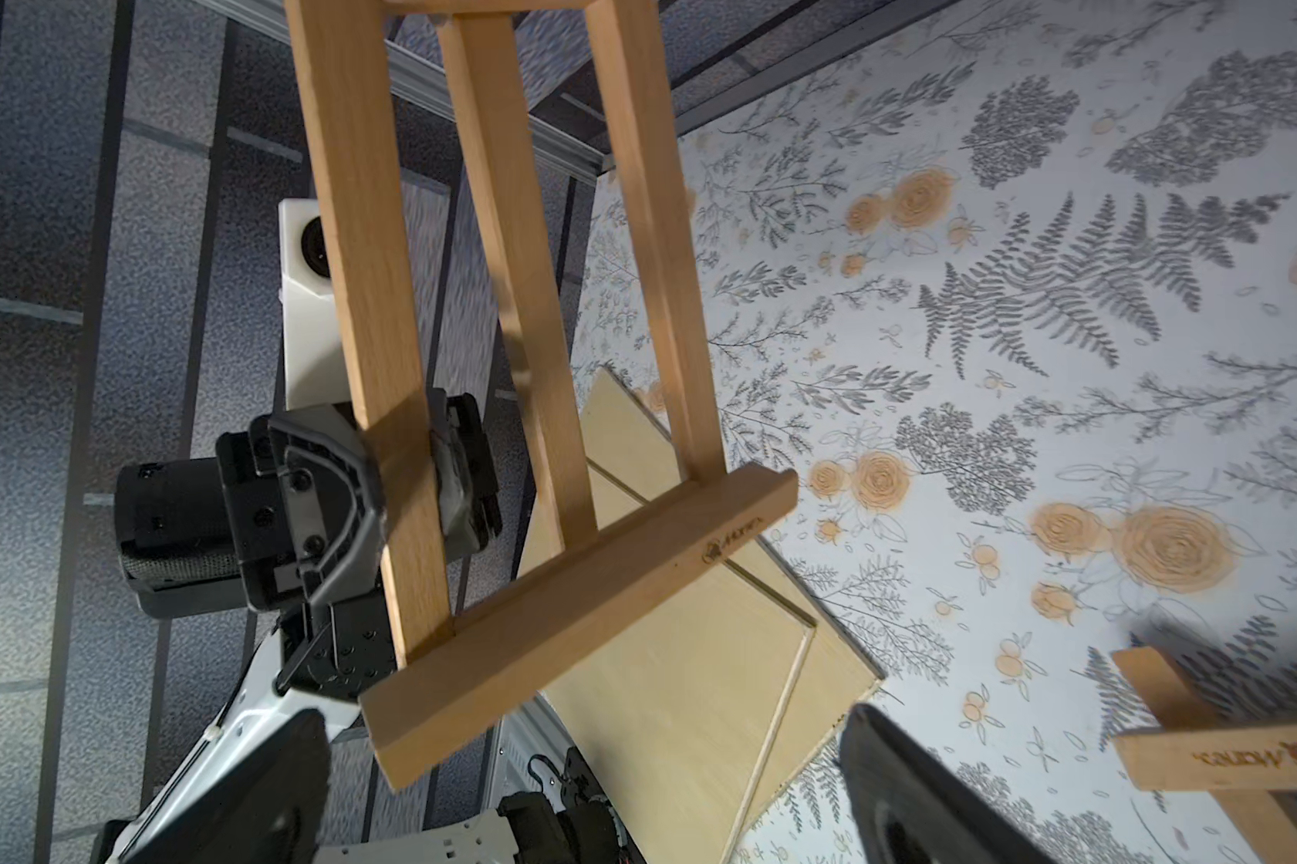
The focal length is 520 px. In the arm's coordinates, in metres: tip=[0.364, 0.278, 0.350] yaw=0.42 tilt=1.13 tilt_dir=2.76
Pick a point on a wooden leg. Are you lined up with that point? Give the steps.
Wooden leg: pixel (333, 4)
Going straight down, the gripper lands at: (1099, 635)
Gap right in the image ≈ -0.023 m
Gap up in the image ≈ 0.144 m
Image right, in the arm's axes = (cos(yaw), sin(yaw)) = (cos(0.42), sin(0.42)) = (0.913, 0.408)
Image up, in the arm's axes = (-sin(yaw), cos(yaw)) = (-0.408, 0.913)
Move = gap right × image right + gap up × image up = -0.023 × (0.913, 0.408) + 0.144 × (-0.408, 0.913) = (-0.080, 0.122) m
Goal = tip + move = (0.364, 0.278) + (-0.080, 0.122) = (0.284, 0.400) m
Distance to move = √((-0.080)² + 0.122²) = 0.146 m
Lined up (within 0.02 m)? 0.146 ≥ 0.02, so no
